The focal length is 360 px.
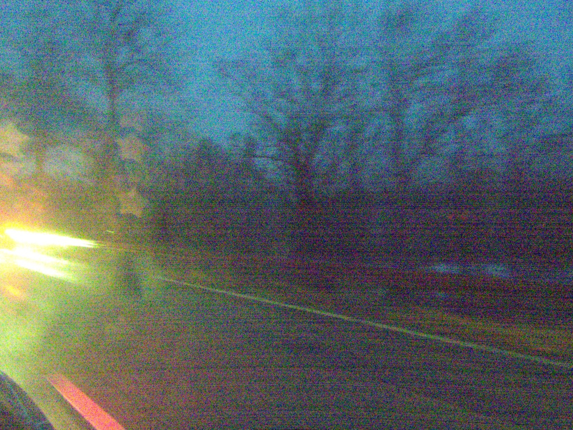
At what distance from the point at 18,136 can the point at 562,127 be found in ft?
208

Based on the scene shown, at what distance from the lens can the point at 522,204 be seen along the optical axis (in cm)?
3026

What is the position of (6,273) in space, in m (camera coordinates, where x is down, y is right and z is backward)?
(1.62, -7.91, -10.38)

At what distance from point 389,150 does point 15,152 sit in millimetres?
50744

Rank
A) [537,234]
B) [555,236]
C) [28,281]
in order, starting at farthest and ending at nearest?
1. [537,234]
2. [555,236]
3. [28,281]

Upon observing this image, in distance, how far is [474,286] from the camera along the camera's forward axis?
108 feet

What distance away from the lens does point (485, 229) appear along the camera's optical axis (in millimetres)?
30403

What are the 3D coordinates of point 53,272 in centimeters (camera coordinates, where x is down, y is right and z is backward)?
(162, -680, -1065)

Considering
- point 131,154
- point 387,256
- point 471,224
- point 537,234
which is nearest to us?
point 131,154

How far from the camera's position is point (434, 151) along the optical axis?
1360 inches

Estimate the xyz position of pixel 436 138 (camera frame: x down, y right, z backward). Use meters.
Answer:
(-6.49, 13.16, -30.98)

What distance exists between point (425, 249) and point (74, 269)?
1315 inches

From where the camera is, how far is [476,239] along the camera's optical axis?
29.9 m

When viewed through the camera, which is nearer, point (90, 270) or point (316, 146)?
point (90, 270)

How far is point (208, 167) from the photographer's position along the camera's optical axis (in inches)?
1946

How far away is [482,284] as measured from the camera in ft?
97.9

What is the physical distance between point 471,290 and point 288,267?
56.3ft

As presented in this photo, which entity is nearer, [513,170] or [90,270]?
[90,270]

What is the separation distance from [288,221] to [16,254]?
21637 millimetres

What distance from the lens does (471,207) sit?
36.5 meters

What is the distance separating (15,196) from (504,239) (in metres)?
61.3

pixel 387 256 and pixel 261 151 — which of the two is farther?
pixel 387 256

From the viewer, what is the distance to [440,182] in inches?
1410
